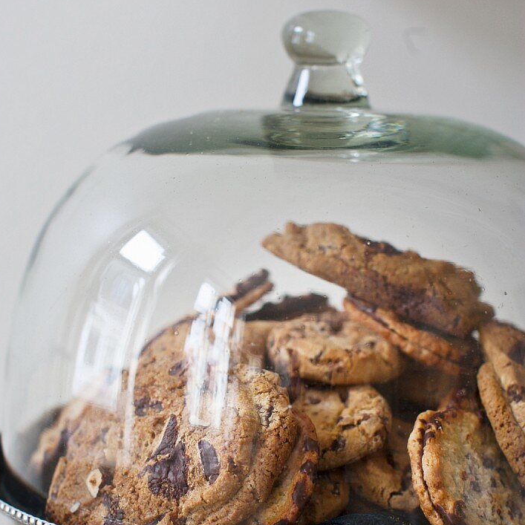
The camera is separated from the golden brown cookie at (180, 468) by 464 mm.
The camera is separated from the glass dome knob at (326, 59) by 534 mm.
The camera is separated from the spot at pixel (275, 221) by 491 mm.
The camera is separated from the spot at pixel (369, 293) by 482 mm.
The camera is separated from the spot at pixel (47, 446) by 518 mm.
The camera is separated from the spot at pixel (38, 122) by 720 mm.
